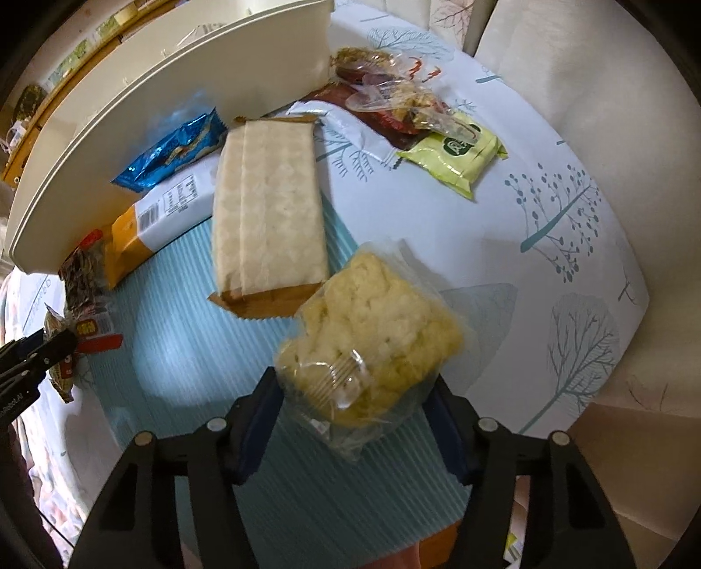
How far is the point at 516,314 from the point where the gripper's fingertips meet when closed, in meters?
0.096

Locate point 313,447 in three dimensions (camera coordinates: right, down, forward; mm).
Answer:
(-20, 75, 123)

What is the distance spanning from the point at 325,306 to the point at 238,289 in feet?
0.132

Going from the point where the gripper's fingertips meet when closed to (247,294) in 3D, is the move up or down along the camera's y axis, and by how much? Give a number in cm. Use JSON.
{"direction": "up", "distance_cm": 3.9}

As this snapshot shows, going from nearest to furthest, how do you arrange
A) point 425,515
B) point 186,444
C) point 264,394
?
point 186,444
point 264,394
point 425,515

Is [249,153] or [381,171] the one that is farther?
[381,171]

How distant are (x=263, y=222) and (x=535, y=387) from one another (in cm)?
17.3

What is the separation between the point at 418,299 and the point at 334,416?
0.057m

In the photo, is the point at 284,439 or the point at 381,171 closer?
the point at 284,439

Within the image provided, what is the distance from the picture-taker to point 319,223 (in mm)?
128

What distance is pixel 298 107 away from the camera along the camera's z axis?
0.138m

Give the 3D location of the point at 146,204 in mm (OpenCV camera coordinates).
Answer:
(-130, -61, 125)

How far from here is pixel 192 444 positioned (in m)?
0.061

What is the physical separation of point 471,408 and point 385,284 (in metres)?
0.058

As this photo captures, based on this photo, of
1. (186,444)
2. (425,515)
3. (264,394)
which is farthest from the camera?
(425,515)

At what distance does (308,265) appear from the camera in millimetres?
122

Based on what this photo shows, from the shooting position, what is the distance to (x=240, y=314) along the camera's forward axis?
117 mm

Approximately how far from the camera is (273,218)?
0.396 feet

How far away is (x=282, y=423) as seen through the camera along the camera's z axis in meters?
0.125

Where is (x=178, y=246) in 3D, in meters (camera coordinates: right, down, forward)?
(-0.109, -0.034, 0.141)

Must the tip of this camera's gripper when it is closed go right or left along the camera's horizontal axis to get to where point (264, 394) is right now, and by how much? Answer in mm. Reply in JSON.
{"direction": "left", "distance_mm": 34}

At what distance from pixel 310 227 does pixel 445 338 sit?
8.0 cm

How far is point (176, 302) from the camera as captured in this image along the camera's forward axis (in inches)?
5.34

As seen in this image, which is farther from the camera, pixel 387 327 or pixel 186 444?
pixel 387 327

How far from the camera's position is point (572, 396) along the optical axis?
122 mm

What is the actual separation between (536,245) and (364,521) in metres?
0.195

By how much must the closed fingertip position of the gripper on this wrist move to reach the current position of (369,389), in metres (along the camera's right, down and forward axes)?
(0.006, -0.003, -0.032)
